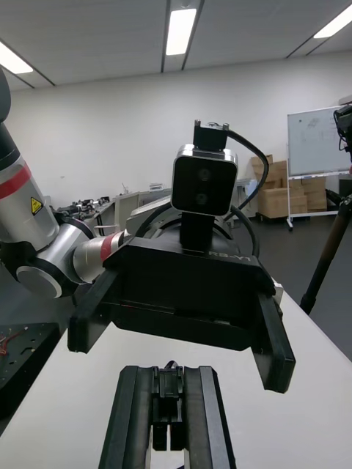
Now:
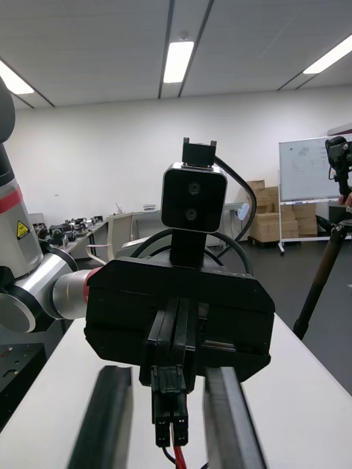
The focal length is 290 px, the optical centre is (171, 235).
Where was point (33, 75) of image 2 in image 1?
[31, 53]
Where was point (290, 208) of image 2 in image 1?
[298, 183]
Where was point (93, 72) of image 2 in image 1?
[93, 47]
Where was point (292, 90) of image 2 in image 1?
[301, 57]
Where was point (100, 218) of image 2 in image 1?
[107, 198]
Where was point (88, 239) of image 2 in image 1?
[96, 220]
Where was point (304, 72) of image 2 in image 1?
[315, 37]
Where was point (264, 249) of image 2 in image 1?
[272, 225]
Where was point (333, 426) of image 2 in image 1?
[337, 395]
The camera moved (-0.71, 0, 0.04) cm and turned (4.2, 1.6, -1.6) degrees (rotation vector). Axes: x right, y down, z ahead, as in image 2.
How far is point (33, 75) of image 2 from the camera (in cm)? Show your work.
Same point in image 1: (31, 53)
Lens distortion: small
Without the rotation = (31, 53) rotated by (-4.2, -1.6, 1.6) degrees = (32, 75)
Parallax in x = 32 - 33 = -1 px, too small to triangulate
Depth ~ 402.0 cm
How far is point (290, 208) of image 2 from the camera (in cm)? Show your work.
Same point in image 1: (298, 183)
Lens distortion: small
Without the rotation = (298, 183) rotated by (-4.2, -1.6, 1.6) degrees = (288, 209)
Parallax in x = 288 - 290 = -2 px, too small to triangulate
Depth ~ 456.2 cm
